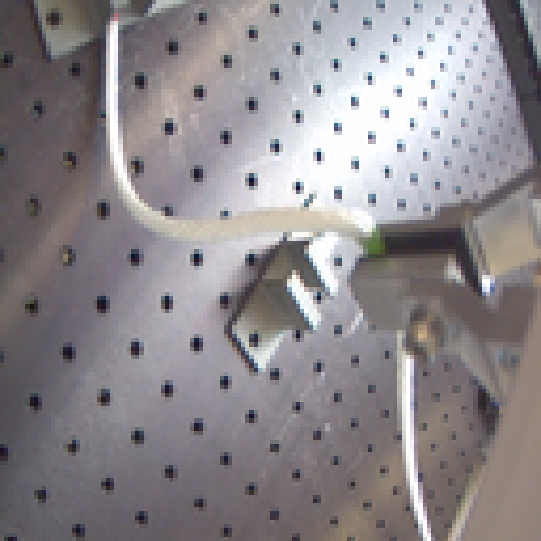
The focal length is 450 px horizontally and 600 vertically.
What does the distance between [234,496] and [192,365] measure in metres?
0.068

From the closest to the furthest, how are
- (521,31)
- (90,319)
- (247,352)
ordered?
1. (90,319)
2. (247,352)
3. (521,31)

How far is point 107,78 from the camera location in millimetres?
197

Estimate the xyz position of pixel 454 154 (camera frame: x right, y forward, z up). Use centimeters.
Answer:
(16.7, 38.5, 8.3)

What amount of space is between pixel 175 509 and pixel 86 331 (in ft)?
0.292

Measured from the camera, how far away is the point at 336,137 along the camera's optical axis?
0.295 meters

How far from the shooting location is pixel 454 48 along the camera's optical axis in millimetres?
389

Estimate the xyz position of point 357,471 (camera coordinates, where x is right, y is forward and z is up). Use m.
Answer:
(0.061, 0.311, -0.109)

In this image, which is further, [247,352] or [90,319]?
[247,352]

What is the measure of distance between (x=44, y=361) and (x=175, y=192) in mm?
94

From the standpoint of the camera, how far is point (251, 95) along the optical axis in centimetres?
25.6

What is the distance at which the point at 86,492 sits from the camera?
200 mm

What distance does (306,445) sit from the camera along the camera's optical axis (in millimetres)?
282

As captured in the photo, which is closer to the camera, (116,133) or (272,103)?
(116,133)

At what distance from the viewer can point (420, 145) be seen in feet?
1.158

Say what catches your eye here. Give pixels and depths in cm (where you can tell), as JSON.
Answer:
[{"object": "cable", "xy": [137, 209]}, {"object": "clip", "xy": [285, 302], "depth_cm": 24.9}]

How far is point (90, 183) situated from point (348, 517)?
24.6 cm

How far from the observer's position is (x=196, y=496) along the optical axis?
0.775ft
